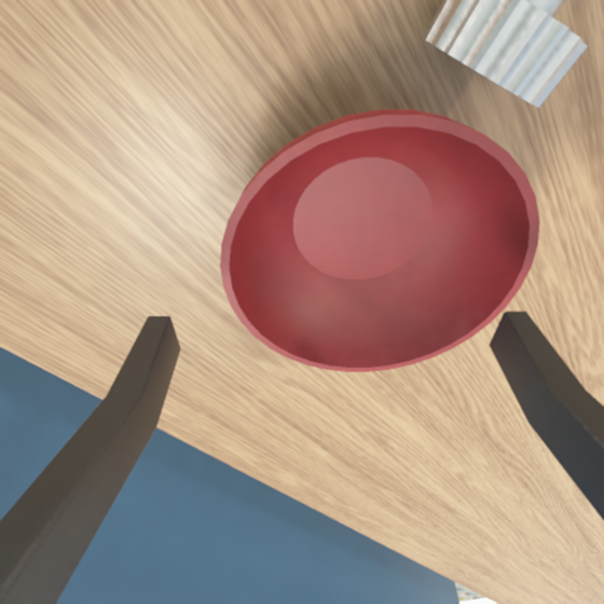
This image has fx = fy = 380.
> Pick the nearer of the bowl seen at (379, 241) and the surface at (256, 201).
The surface at (256, 201)
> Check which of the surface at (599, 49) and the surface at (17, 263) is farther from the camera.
The surface at (17, 263)
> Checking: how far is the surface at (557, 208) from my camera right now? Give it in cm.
16.1 centimeters
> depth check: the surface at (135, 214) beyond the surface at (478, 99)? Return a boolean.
True
